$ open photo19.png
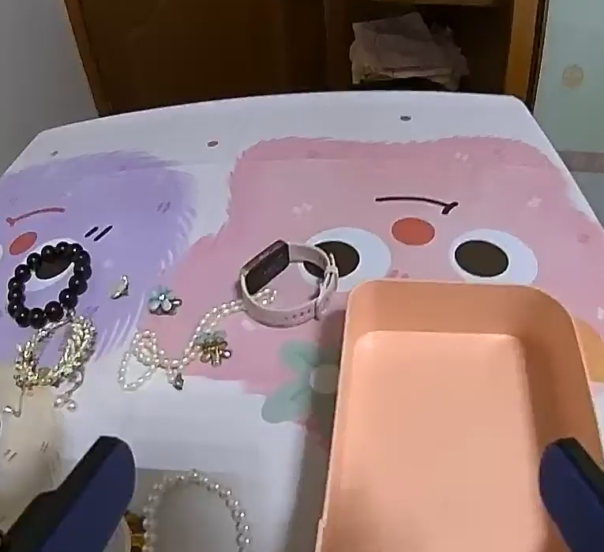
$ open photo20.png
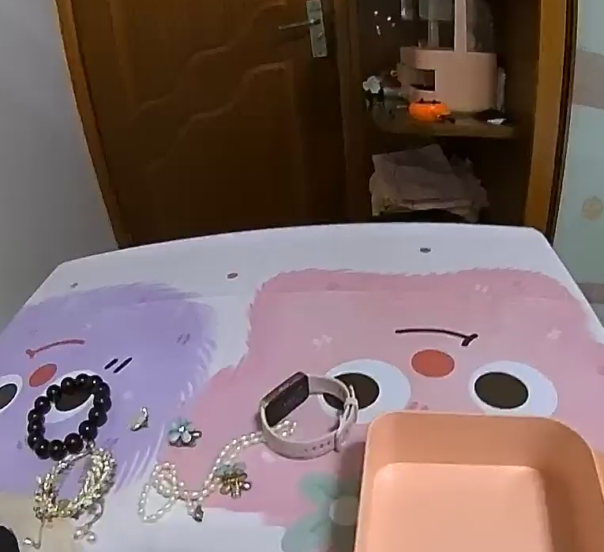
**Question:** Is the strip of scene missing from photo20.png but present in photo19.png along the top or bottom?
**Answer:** bottom

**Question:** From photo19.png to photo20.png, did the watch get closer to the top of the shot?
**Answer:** no

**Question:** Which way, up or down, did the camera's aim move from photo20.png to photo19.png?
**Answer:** down

